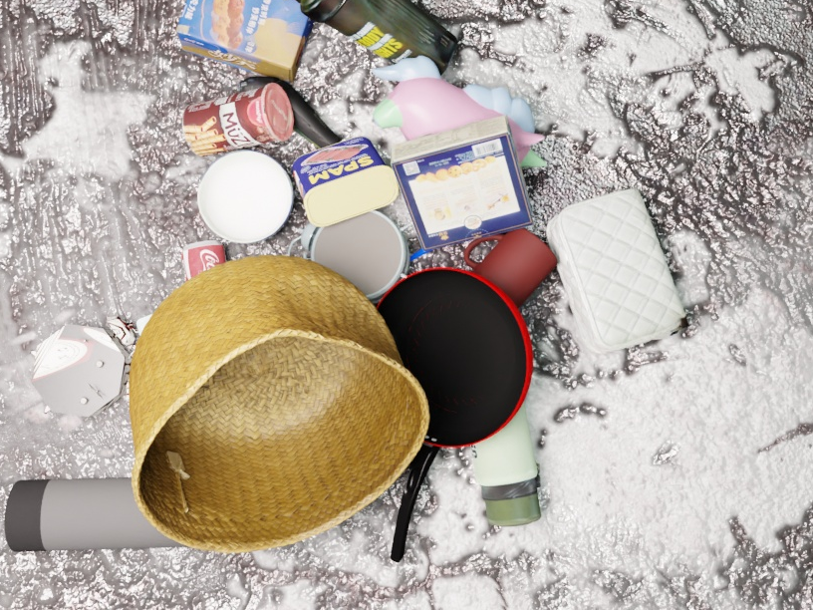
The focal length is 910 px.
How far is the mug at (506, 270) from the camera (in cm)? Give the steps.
Opposite edges: (470, 241), (533, 292)
Physical span across the view ~ 10.2 cm
Apparent span = sqrt((533 - 470)**2 + (292 - 241)**2) = 81 px
Depth = focal length * physical span / apparent span = 910 * 10.2 / 81 = 114.6 cm
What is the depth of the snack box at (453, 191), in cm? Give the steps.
Opposite edges: (404, 201), (522, 169)
Physical span across the view ~ 14.8 cm
Apparent span = sqrt((522 - 404)**2 + (201 - 169)**2) = 122 px
Depth = focal length * physical span / apparent span = 910 * 14.8 / 122 = 110.4 cm
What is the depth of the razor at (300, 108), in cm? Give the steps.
Opposite edges: (249, 77), (338, 141)
Physical span across the view ~ 14.2 cm
Apparent span = sqrt((338 - 249)**2 + (141 - 77)**2) = 110 px
Depth = focal length * physical span / apparent span = 910 * 14.2 / 110 = 117.5 cm
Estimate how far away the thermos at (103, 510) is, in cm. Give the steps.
Opposite edges: (7, 545), (175, 541)
Physical span across the view ~ 19.9 cm
Apparent span = sqrt((175 - 7)**2 + (545 - 541)**2) = 168 px
Depth = focal length * physical span / apparent span = 910 * 19.9 / 168 = 107.8 cm
